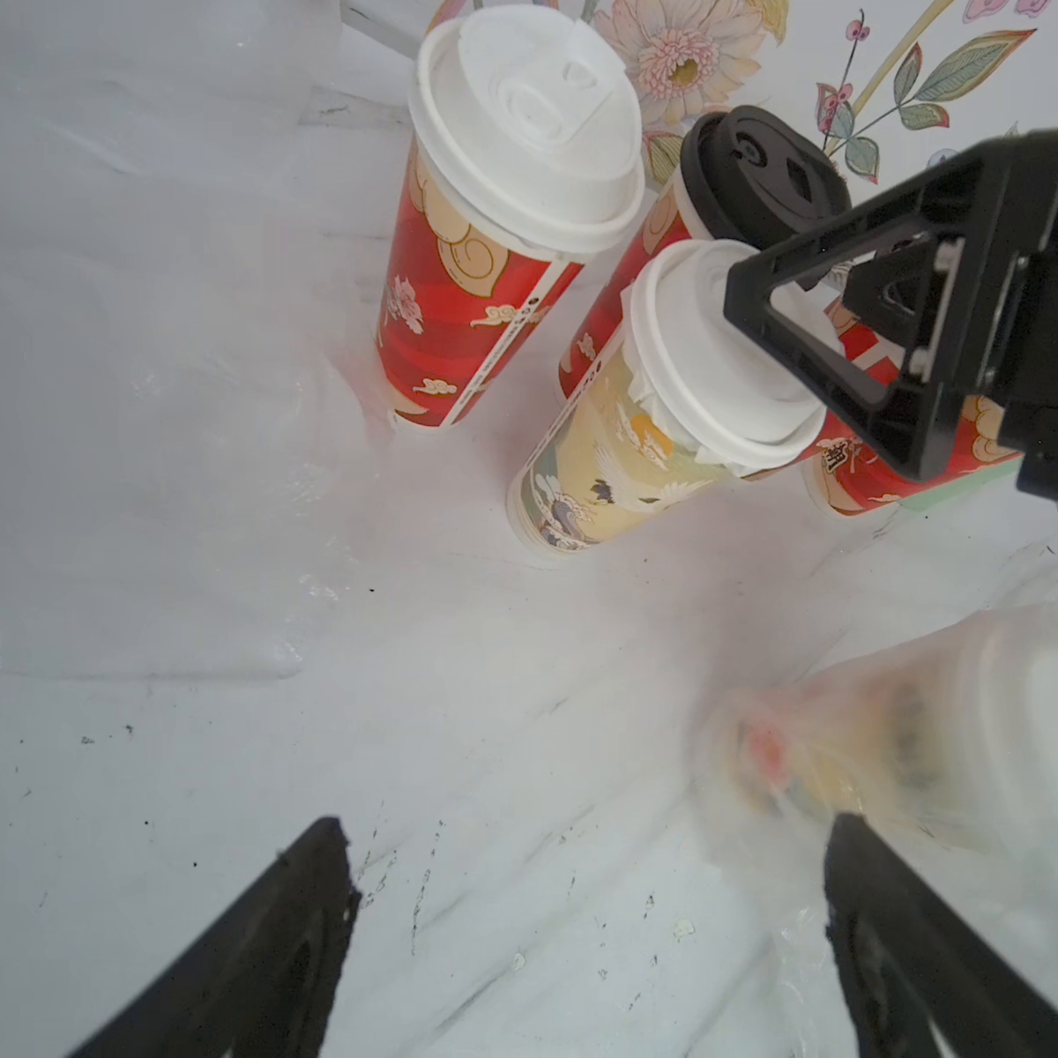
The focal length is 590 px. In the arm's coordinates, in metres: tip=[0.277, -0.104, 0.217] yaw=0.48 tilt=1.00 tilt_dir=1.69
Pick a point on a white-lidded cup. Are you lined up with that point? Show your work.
White-lidded cup: pixel (689, 413)
Spot straight below the gripper: (360, 826)
Gap right in the image: about 0.056 m
Gap up in the image: about 0.117 m
Image right, in the arm's axes = (cos(yaw), sin(yaw)) = (cos(0.48), sin(0.48)) = (0.887, 0.462)
Image up, in the arm's axes = (-sin(yaw), cos(yaw)) = (-0.462, 0.887)
Move = gap right * image right + gap up * image up = 0.056 * (0.887, 0.462) + 0.117 * (-0.462, 0.887) = (-0.004, 0.130) m
New position = tip + move = (0.277, -0.104) + (-0.004, 0.130) = (0.273, 0.026) m
Distance to move = sqrt((-0.004)^2 + 0.130^2) = 0.130 m
Lined up (within 0.02 m)? 0.130 >= 0.02, so no
